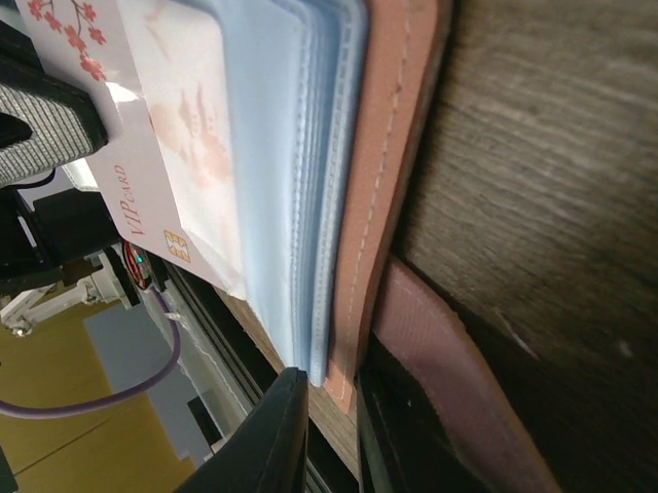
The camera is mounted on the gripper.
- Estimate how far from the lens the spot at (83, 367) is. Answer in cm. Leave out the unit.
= 338.6
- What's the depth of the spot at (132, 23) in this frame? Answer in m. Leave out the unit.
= 0.079
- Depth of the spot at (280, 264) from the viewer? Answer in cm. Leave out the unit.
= 8.6
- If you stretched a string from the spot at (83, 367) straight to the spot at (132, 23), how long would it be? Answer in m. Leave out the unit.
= 4.028
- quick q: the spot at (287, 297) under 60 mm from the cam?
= No.
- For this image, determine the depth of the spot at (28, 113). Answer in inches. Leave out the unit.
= 3.8
